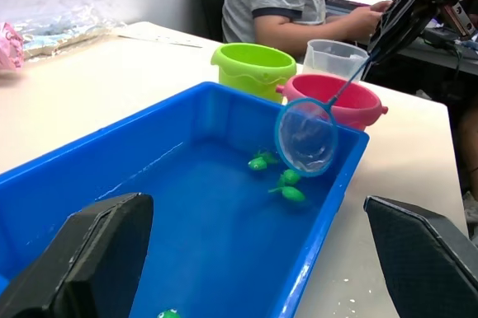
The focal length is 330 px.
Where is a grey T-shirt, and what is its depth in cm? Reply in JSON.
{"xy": [301, 4], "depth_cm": 83.6}
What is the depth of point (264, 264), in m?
0.240
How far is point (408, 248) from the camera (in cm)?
7.5
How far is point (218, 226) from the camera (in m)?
0.267
